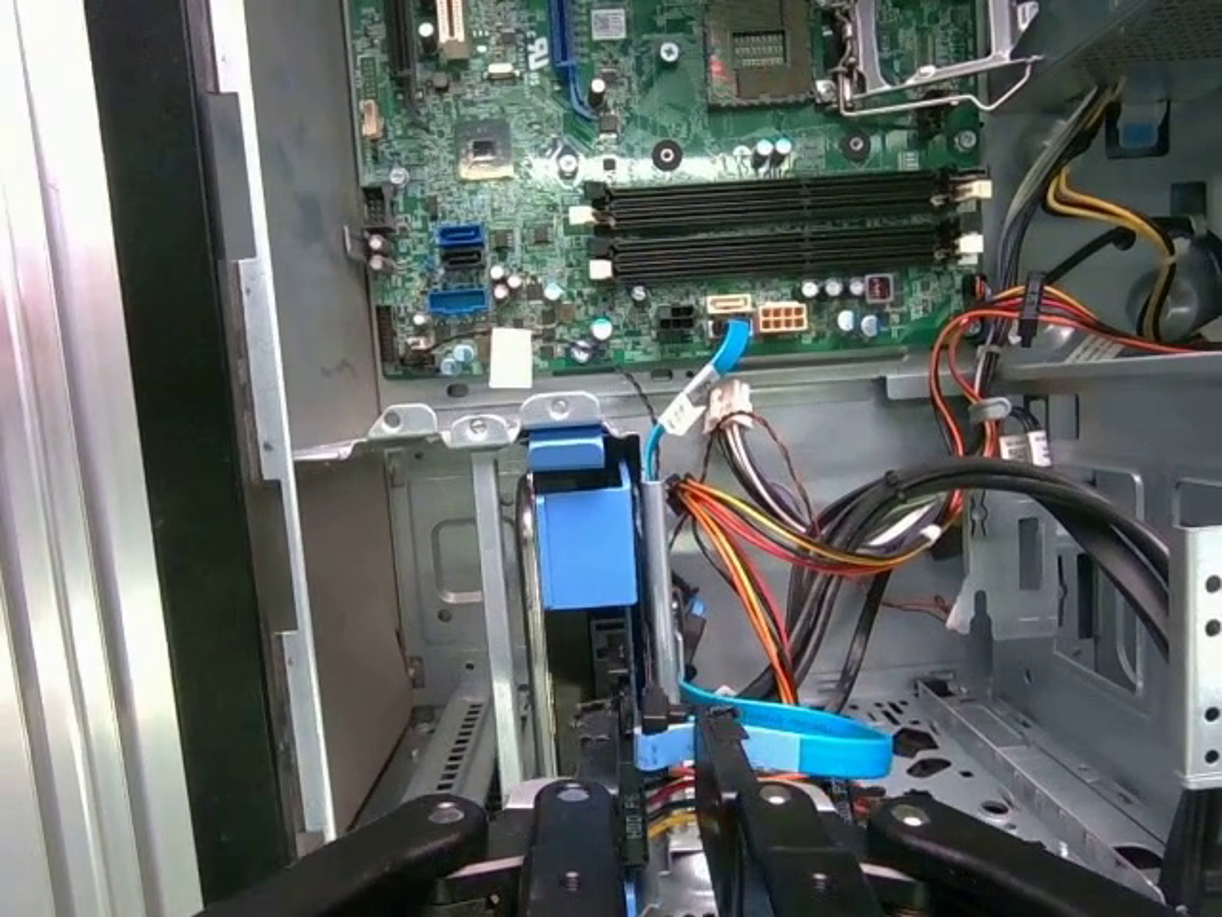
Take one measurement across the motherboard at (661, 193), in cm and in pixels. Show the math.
True size ≈ 23.7 cm
Endpoints: (363, 193), (978, 193)
Apparent size = 978 - 363 = 615 px
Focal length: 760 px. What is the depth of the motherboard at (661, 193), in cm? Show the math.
Distance = focal length · true size / apparent size = 760 · 23.7 / 615 = 29.3 cm
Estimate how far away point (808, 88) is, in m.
0.298
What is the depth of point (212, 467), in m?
0.149
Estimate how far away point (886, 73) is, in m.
0.297
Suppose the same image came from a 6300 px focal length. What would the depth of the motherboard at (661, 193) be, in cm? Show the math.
Distance = focal length · true size / apparent size = 6300 · 23.7 / 615 = 242.8 cm
